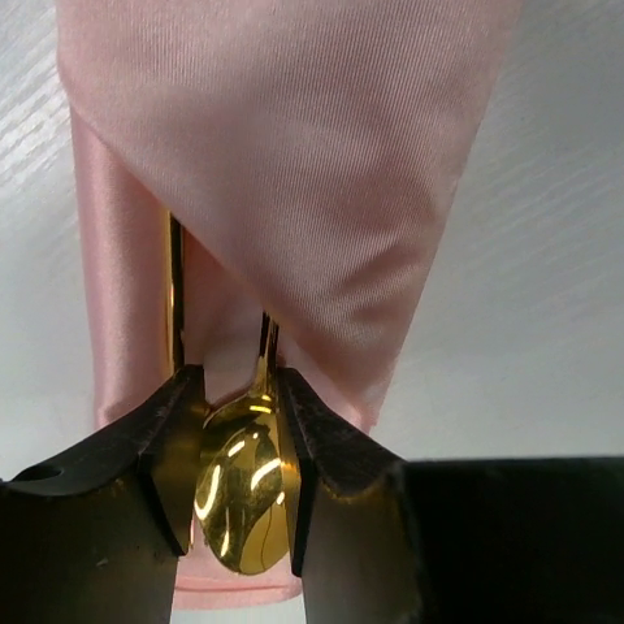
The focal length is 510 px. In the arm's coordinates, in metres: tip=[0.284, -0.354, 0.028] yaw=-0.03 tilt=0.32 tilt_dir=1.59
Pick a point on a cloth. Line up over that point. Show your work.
Cloth: at (302, 130)
Going straight down, the gripper lands at: (239, 362)
Gap right in the image: about 0.015 m
Gap up in the image: about 0.070 m
Image right, in the arm's axes = (cos(yaw), sin(yaw)) = (cos(-0.03), sin(-0.03)) = (1.000, -0.030)
Image up, in the arm's axes = (-sin(yaw), cos(yaw)) = (0.030, 1.000)
Move = gap right * image right + gap up * image up = 0.015 * (1.000, -0.030) + 0.070 * (0.030, 1.000) = (0.017, 0.070) m
Target = tip + move = (0.284, -0.354) + (0.017, 0.070) = (0.301, -0.284) m
Length of the move = sqrt(0.017^2 + 0.070^2) = 0.072 m
Lined up to begin with (within 0.02 m)? 0.072 >= 0.02, so no
